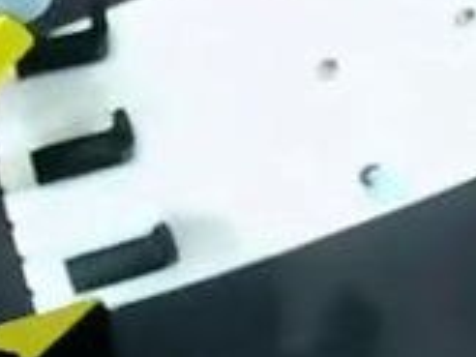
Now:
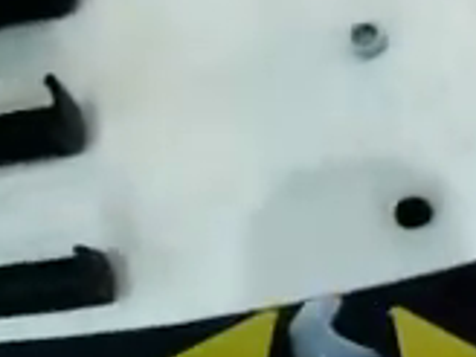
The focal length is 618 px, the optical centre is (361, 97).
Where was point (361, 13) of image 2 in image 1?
[324, 51]
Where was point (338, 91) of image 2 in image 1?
[314, 104]
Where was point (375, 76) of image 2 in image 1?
[337, 93]
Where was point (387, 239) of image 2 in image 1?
[357, 195]
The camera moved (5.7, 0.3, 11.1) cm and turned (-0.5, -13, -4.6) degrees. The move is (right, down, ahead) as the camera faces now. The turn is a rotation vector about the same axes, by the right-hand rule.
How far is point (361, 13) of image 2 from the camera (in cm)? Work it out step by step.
In image 1: (324, 51)
Lens distortion: small
Without the rotation = (324, 51) rotated by (0.5, 13, 4.6) degrees = (469, 48)
Disparity in x = 469 − 361 = 108 px
Pixels from centre = 469 − 361 = 108 px
Depth = (focal length × move right − pixels from centre × move ahead) ÷ disparity = (618 × 5.7 − 108 × 11.1) ÷ 108 = (3522.6 − 1198.8) ÷ 108 = 2323.8 ÷ 108 = 21.5 cm
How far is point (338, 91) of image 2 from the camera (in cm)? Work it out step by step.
In image 1: (314, 104)
Lens distortion: small
Without the rotation = (314, 104) rotated by (0.5, 13, 4.6) degrees = (455, 100)
Disparity in x = 455 − 338 = 117 px
Pixels from centre = 455 − 361 = 94 px
Depth = (focal length × move right − pixels from centre × move ahead) ÷ disparity = (618 × 5.7 − 94 × 11.1) ÷ 117 = (3522.6 − 1043.4) ÷ 117 = 2479.2 ÷ 117 = 21.2 cm
